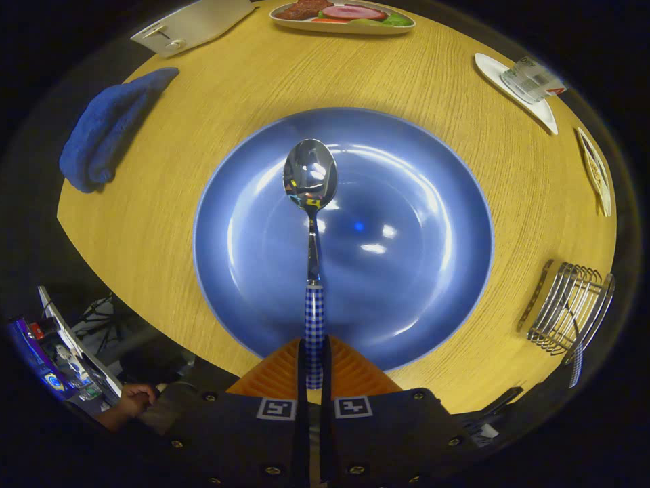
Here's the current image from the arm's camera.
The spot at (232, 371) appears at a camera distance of 16.8 cm.
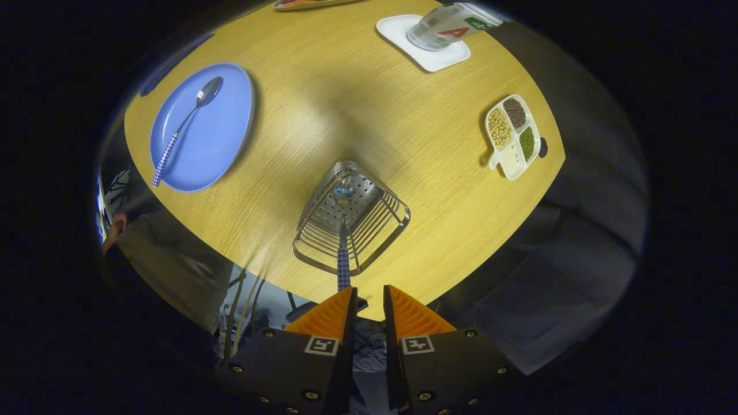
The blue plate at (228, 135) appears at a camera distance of 16.4 cm.
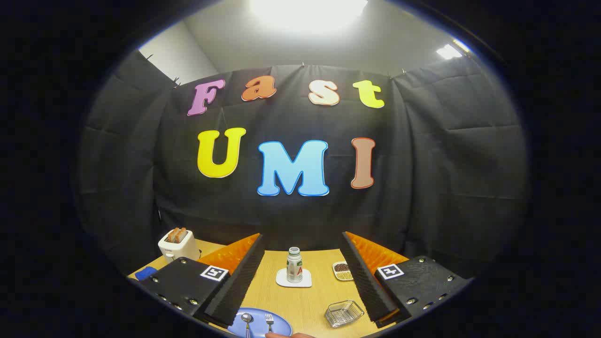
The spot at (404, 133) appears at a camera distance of 75.3 cm.
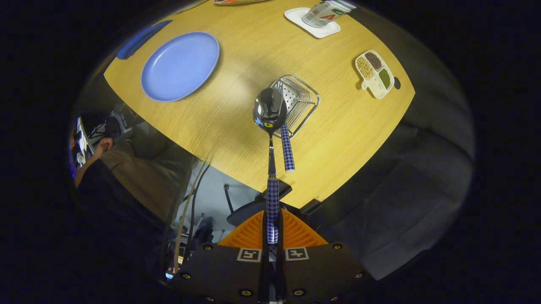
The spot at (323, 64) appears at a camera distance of 23.7 cm.
